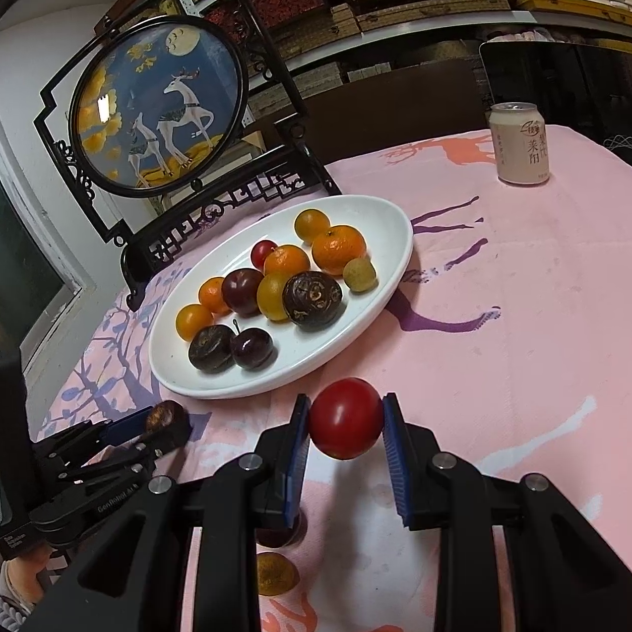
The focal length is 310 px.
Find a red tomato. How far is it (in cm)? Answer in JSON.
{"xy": [346, 418], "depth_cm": 11.2}
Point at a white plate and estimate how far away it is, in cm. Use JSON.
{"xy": [393, 217], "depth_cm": 25.4}
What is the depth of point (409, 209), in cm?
31.2
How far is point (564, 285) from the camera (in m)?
0.175
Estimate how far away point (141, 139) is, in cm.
33.5
